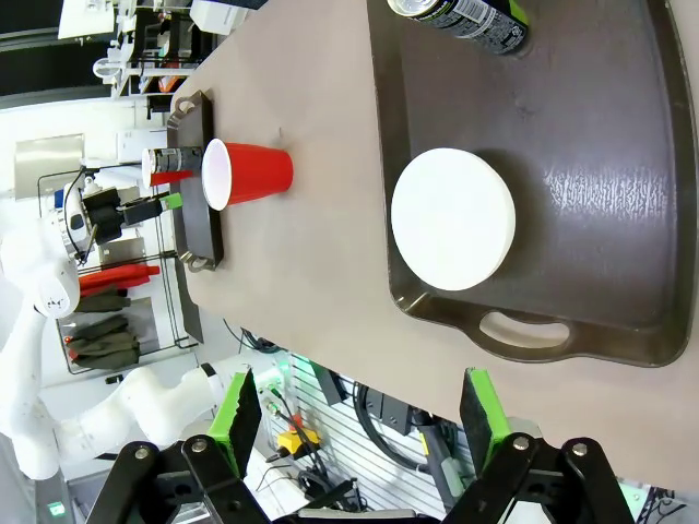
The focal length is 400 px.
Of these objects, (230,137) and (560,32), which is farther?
(230,137)

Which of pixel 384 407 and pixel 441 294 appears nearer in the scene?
pixel 441 294

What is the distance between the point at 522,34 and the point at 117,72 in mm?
3281

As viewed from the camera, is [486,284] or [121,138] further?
[121,138]

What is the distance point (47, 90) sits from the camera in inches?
117.79

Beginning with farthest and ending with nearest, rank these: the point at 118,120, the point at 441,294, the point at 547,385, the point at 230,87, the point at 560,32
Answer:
the point at 118,120
the point at 230,87
the point at 441,294
the point at 547,385
the point at 560,32

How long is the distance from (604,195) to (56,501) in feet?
14.494

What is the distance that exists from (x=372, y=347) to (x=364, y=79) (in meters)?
0.326

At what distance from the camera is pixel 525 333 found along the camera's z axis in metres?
0.322

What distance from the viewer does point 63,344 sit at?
3319mm

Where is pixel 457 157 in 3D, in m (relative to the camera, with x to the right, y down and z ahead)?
(0.077, -0.085, 0.285)

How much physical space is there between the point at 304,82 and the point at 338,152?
0.123m

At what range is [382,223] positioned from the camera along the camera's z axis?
441mm

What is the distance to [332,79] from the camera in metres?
0.456

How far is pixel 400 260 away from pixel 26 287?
0.604 metres

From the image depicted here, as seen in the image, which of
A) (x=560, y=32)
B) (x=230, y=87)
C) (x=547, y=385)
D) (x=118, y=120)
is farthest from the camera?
(x=118, y=120)

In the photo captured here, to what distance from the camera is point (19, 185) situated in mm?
2991

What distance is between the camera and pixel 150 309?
3894 mm

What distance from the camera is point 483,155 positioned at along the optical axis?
1.064 ft

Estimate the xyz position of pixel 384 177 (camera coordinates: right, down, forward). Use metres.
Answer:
(0.030, -0.093, 0.386)

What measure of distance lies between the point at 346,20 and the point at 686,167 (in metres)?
0.397

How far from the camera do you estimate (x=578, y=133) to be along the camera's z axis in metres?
0.256

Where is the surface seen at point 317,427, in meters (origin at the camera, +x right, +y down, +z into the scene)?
(-0.095, 0.395, 0.946)
